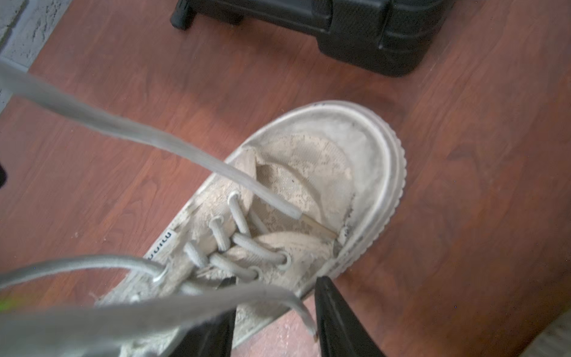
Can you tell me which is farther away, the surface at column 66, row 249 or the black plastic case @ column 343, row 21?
The surface at column 66, row 249

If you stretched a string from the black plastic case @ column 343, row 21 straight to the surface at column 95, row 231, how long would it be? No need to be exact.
Around 28 centimeters

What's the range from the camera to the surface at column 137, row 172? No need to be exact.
Around 20 centimeters

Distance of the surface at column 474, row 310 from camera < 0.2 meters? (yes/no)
Yes

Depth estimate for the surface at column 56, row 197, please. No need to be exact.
Around 23 centimeters

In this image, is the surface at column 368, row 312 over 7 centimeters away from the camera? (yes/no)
Yes

